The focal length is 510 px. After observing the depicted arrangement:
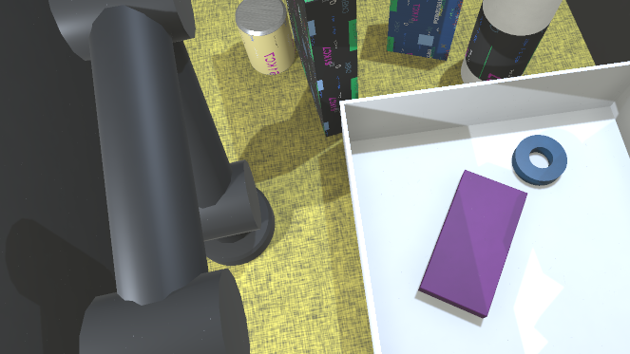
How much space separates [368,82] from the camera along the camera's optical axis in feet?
2.590

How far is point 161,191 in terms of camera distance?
0.375 metres

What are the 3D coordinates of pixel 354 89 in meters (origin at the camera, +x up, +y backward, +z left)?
(0.113, -0.656, -0.052)

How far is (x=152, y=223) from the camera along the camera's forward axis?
0.366 meters

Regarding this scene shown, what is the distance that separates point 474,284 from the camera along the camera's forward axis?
0.640m

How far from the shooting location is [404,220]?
70.4 centimetres

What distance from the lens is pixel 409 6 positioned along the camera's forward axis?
27.39 inches

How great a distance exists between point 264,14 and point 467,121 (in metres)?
0.327

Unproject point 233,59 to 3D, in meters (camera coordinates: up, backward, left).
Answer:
(0.192, -0.826, 0.132)

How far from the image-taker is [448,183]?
2.352 ft

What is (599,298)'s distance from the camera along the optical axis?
64.5cm

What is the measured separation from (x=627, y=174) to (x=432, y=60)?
0.322 m

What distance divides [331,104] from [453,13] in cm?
21.1

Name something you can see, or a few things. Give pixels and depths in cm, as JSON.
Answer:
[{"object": "can", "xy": [266, 33], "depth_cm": 70.9}, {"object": "box", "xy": [322, 15], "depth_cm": 50.5}]

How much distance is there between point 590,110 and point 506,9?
0.836ft
